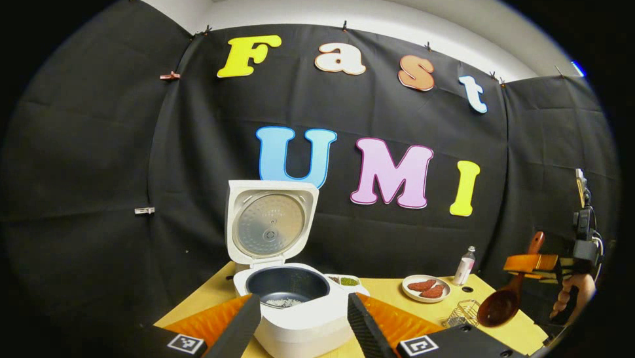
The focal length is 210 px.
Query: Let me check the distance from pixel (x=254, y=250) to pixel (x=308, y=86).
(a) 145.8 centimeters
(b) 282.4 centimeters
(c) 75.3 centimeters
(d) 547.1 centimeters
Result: (c)
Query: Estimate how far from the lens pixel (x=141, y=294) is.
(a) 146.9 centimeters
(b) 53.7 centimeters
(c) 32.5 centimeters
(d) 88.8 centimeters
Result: (b)
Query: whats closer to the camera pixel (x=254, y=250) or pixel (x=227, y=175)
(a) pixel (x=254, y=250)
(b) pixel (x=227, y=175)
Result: (a)
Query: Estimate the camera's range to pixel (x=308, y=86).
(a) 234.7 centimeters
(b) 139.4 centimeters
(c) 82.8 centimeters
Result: (c)
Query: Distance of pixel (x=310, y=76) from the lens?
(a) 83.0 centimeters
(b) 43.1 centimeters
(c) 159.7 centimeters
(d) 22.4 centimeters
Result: (a)
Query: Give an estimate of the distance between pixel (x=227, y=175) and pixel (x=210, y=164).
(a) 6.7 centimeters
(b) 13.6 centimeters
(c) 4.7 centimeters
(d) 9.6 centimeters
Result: (d)
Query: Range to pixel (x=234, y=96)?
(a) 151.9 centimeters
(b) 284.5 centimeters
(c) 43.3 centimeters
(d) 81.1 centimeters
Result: (d)
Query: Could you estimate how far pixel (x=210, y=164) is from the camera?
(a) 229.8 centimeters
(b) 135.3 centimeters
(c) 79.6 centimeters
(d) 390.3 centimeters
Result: (c)
